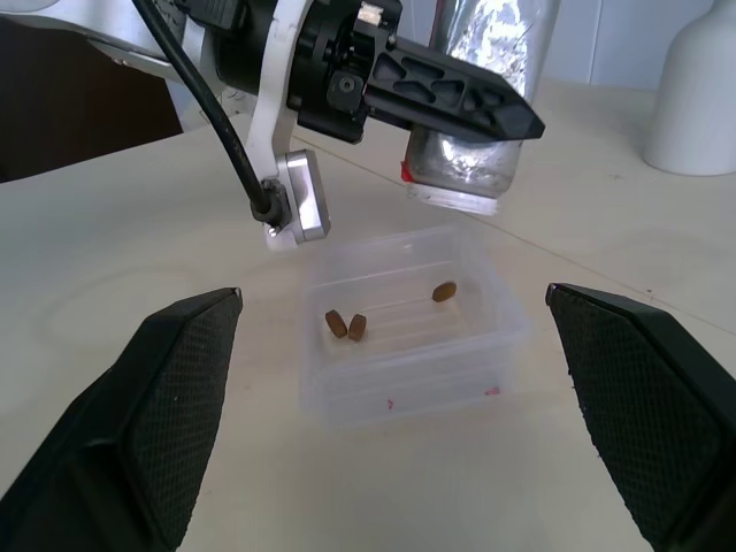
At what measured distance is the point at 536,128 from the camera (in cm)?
17.7

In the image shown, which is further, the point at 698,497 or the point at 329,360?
the point at 329,360

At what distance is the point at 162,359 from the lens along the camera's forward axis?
0.218 feet

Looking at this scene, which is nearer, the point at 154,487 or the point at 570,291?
the point at 154,487

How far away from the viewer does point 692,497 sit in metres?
0.061

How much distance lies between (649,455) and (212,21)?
0.175 meters

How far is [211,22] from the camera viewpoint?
0.520 ft

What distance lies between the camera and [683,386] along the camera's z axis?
2.45 inches

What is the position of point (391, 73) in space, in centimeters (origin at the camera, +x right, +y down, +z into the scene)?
(1.0, -7.3, 16.5)

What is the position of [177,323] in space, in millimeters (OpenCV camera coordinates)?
(-30, 8, 75)

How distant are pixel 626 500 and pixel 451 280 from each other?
0.788 feet

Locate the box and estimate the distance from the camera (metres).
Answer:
[406,327], 0.279 metres

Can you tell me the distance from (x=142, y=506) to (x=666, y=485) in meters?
0.074

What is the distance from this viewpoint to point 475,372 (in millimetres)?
238

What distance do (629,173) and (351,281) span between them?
0.294 metres

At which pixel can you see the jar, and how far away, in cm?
(467,161), 18.4 cm

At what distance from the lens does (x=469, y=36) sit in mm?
176

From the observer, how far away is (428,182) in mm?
193

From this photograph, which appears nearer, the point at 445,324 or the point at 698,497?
the point at 698,497
